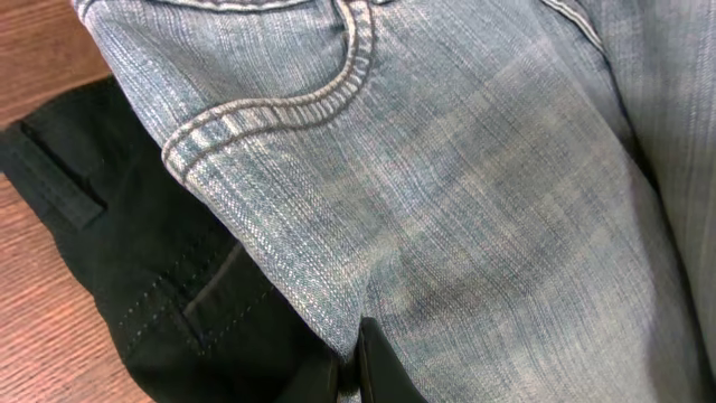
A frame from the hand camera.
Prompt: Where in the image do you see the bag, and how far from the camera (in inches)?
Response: I can't tell, because I don't see any bag.

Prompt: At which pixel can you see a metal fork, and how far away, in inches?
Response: I'd need a view that shows the metal fork, and this one doesn't.

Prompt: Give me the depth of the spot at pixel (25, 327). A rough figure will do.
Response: Approximately 5 in.

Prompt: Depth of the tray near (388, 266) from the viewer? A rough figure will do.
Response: The camera can't see the tray from here.

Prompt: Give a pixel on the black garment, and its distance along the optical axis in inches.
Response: (133, 258), 5 in

